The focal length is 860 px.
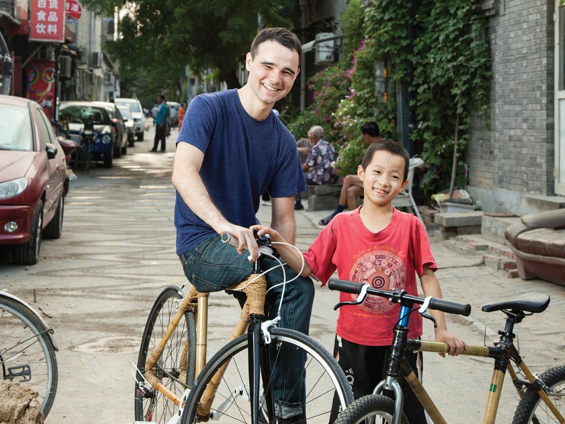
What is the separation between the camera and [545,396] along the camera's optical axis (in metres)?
3.41

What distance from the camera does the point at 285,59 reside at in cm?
351

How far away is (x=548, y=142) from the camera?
1046cm

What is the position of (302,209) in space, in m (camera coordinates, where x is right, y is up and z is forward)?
(0.35, 0.05, 15.05)

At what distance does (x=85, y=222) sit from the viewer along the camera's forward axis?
1254cm

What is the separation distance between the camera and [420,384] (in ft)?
10.3

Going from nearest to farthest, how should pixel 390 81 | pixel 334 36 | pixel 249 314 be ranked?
pixel 249 314
pixel 390 81
pixel 334 36

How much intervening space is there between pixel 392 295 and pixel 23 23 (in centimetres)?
2299

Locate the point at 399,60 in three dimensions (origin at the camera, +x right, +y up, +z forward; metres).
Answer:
(1.79, 2.32, 13.14)

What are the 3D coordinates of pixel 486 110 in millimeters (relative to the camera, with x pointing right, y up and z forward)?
(2857, 1417, 11999)

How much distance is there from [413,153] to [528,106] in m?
2.74

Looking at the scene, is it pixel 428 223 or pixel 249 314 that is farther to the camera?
pixel 428 223

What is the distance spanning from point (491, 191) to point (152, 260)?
5016 mm

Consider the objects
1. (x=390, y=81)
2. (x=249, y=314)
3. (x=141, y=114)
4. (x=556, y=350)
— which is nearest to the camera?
(x=249, y=314)

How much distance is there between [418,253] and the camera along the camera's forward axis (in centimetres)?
351

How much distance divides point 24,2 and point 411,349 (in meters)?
24.5

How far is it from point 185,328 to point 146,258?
5886 mm

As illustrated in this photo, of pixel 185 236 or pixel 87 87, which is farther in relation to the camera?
pixel 87 87

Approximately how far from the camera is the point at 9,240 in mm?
8346

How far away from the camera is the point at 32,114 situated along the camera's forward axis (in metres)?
9.63

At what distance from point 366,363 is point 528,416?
2.18 ft

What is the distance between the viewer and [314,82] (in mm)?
23036

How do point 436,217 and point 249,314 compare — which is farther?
point 436,217
